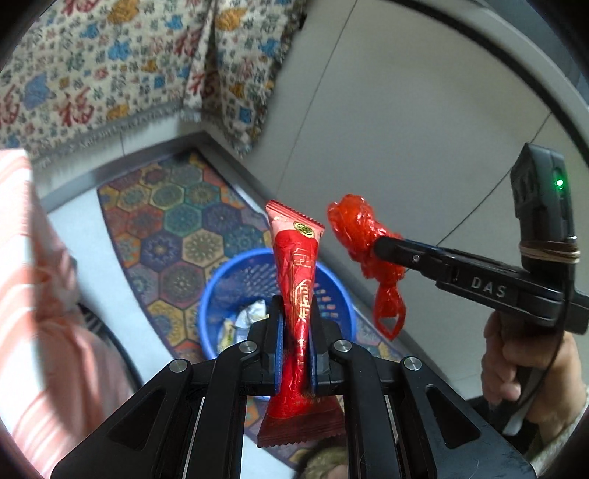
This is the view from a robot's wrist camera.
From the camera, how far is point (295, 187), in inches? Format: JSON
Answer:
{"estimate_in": 23.2}
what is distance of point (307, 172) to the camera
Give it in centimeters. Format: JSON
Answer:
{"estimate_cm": 53.7}
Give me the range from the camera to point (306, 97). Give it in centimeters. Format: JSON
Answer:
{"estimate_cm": 43.5}
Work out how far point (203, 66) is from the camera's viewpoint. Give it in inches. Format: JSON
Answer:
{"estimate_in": 19.0}
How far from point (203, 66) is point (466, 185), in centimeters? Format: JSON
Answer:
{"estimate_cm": 73.6}
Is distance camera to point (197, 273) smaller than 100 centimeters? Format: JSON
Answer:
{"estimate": true}
